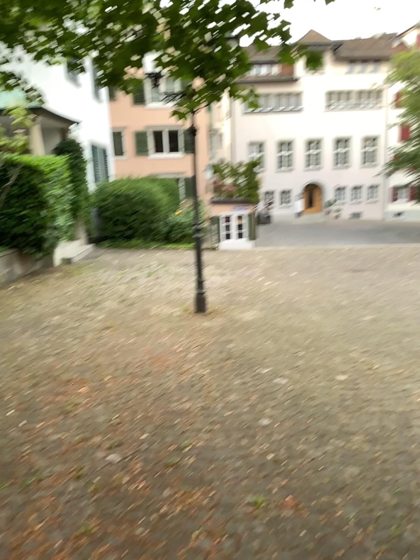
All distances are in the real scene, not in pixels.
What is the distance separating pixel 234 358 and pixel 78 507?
8.11ft

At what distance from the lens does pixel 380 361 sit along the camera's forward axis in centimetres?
447

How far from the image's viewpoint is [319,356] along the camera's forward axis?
15.2 ft

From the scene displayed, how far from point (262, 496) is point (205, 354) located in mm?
2416

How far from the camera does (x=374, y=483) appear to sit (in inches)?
99.3

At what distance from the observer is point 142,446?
9.81ft

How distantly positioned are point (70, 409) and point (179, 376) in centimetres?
103

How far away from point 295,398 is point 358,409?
1.59 feet

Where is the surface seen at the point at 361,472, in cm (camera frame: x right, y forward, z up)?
(85, 263, -110)

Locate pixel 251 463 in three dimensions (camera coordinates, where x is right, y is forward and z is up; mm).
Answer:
(241, 2758, -1097)

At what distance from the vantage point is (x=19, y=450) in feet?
9.78

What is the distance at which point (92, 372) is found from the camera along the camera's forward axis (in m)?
4.36

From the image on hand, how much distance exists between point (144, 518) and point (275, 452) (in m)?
0.94

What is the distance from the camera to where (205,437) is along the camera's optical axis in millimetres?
3086

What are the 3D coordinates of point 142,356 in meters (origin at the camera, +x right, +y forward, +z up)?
(-0.70, 4.78, -0.80)

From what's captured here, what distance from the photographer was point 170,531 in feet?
7.19

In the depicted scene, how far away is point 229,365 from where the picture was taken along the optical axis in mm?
4473
